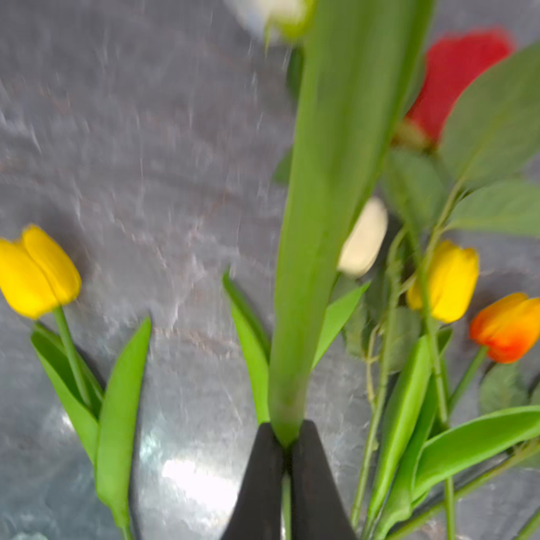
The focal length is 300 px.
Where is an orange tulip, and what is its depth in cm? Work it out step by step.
Pixel: (507, 325)
Edges: (488, 347), (537, 298)
Apparent size = sqrt((537 - 488)**2 + (347 - 298)**2) = 69 px
True size ~ 4.1 cm
Depth = focal length * true size / apparent size = 300 * 4.1 / 69 = 17.8 cm
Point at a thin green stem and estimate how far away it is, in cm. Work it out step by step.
Pixel: (57, 312)
Edges: (56, 307), (88, 408)
Apparent size = sqrt((88 - 56)**2 + (408 - 307)**2) = 106 px
True size ~ 5.8 cm
Depth = focal length * true size / apparent size = 300 * 5.8 / 106 = 16.4 cm
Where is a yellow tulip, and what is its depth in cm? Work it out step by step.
Pixel: (37, 274)
Edges: (19, 240), (53, 309)
Apparent size = sqrt((53 - 19)**2 + (309 - 240)**2) = 77 px
True size ~ 3.9 cm
Depth = focal length * true size / apparent size = 300 * 3.9 / 77 = 15.2 cm
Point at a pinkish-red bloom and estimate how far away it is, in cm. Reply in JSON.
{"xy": [460, 57], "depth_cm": 16.5}
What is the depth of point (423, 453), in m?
0.180
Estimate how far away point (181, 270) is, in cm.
19.5
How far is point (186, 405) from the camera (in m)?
0.193
